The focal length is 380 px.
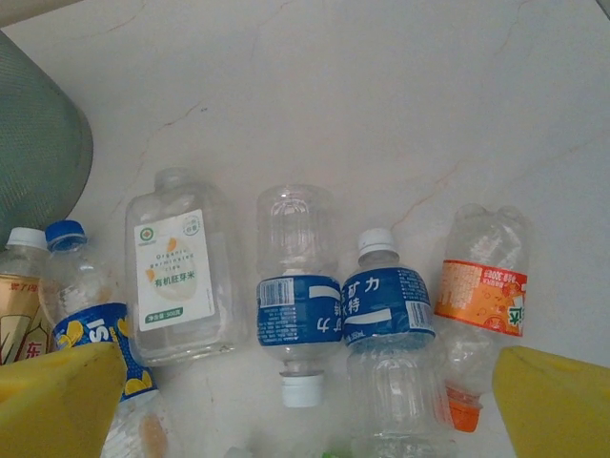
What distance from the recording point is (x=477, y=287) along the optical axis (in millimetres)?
251

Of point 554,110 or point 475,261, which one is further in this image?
point 554,110

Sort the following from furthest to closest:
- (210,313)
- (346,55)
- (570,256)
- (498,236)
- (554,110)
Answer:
(346,55), (554,110), (570,256), (210,313), (498,236)

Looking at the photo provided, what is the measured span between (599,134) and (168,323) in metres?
0.39

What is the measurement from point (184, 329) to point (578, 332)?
0.29 m

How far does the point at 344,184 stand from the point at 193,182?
5.28 inches

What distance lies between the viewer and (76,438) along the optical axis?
77 mm

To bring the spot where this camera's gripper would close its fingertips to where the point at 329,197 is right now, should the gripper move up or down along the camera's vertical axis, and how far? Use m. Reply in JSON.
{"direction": "up", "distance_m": 0.063}

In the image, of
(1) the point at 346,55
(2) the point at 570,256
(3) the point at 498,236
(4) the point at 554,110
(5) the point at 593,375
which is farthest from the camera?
(1) the point at 346,55

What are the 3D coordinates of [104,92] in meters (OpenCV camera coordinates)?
(-0.229, -0.158, 0.427)

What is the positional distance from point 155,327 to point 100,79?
1.050ft

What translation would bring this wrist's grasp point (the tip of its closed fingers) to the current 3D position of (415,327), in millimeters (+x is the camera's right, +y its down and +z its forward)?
(71, 30, 147)

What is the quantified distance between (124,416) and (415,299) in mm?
219

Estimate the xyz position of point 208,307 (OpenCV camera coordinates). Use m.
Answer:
(-0.070, 0.058, 0.277)

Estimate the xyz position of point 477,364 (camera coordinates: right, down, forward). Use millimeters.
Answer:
(116, 90, 249)

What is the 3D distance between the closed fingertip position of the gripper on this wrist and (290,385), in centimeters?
18.2

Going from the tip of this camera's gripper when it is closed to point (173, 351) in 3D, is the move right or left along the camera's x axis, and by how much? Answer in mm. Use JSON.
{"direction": "left", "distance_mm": 96}

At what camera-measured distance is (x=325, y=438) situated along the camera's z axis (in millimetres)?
284

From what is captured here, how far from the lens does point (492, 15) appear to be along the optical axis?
378mm

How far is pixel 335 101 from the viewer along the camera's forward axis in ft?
1.23

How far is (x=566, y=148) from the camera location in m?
0.32

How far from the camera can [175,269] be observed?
0.955ft

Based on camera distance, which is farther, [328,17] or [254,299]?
[328,17]

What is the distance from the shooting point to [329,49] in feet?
1.30

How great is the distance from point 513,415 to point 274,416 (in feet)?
0.80

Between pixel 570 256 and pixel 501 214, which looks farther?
pixel 570 256

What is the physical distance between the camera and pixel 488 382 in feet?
0.82
